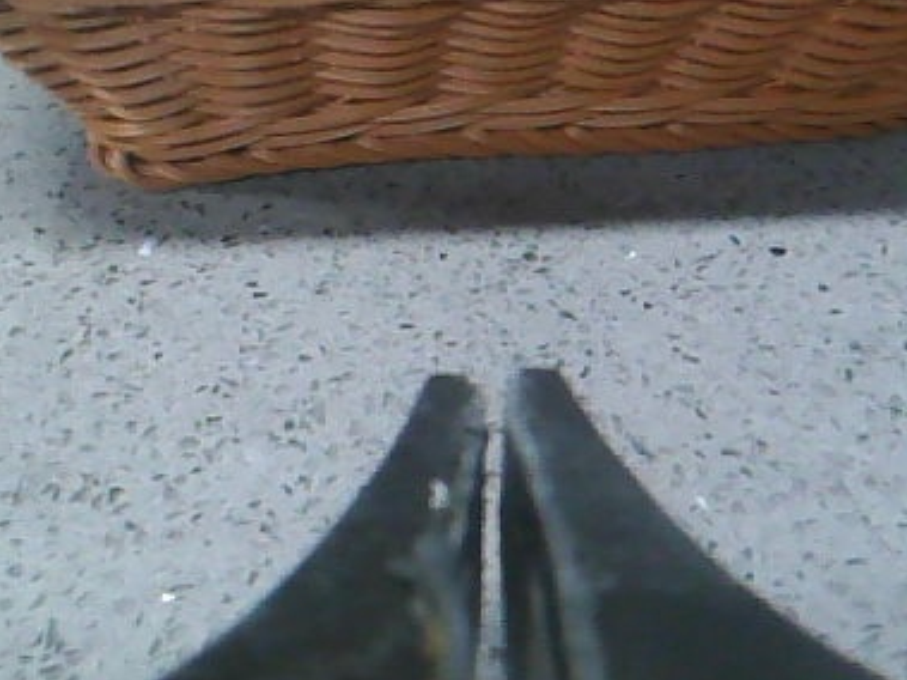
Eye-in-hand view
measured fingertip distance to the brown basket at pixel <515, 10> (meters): 0.096
